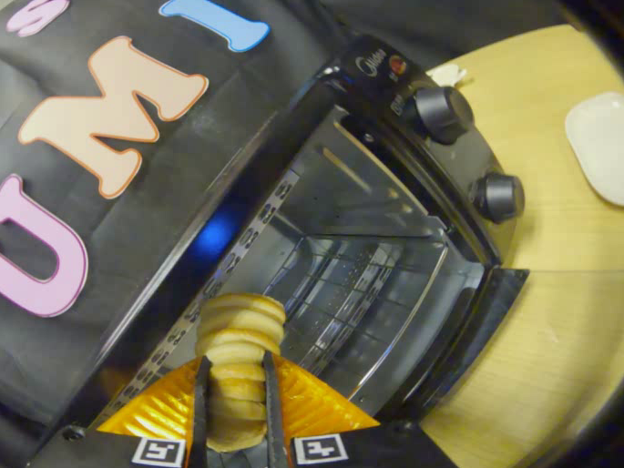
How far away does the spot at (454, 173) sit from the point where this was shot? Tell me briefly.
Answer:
Measured from the camera, the spot at (454, 173) is 0.149 m away.
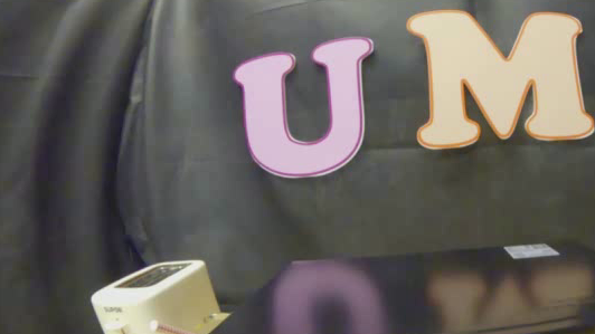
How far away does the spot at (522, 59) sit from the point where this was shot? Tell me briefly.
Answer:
Measured from the camera, the spot at (522, 59) is 0.550 m away.
